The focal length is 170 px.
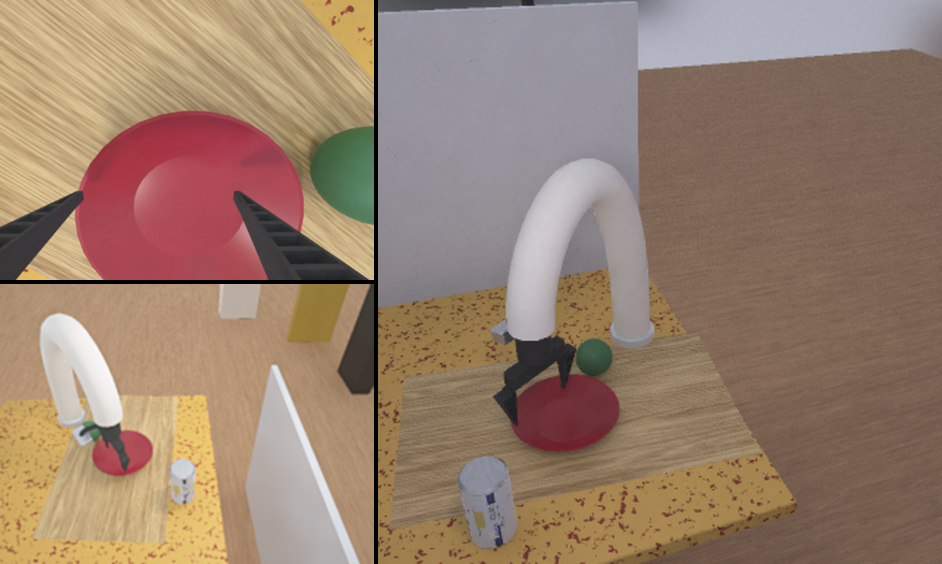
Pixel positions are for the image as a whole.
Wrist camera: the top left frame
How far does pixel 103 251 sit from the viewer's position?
0.483 ft

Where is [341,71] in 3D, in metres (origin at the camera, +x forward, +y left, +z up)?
(0.141, -0.128, 0.057)

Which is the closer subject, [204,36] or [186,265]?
[204,36]

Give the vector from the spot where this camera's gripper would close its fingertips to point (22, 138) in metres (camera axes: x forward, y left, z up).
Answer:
(0.022, 0.119, 0.040)

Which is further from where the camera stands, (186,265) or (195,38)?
(186,265)

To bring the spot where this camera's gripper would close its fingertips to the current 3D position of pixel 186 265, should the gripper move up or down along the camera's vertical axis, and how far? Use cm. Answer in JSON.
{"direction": "down", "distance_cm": 8.6}

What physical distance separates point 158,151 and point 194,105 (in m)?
0.049

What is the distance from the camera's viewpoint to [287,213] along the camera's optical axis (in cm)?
14.6

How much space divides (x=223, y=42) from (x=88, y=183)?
15.0 cm

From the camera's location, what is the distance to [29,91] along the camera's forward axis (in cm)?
13.5

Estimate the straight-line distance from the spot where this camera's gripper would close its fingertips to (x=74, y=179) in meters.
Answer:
0.088

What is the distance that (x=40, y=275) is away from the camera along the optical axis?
17.4 cm

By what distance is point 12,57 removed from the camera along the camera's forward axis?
0.424ft

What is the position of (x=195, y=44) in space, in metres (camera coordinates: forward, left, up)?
(0.132, -0.007, 0.075)

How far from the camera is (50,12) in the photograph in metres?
0.124

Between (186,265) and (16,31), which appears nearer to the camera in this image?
(16,31)

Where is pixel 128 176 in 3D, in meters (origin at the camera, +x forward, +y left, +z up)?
(0.145, 0.049, -0.032)

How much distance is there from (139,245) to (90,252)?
0.133 feet

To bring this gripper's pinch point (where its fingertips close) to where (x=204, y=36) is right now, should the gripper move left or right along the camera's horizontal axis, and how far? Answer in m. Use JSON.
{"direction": "right", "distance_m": 0.033}

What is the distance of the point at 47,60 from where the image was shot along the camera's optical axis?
13.1cm

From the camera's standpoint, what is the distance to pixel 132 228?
15.9cm

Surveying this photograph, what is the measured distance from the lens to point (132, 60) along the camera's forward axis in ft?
0.436

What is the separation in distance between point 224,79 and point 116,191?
0.426 ft

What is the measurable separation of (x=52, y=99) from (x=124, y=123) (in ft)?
0.192
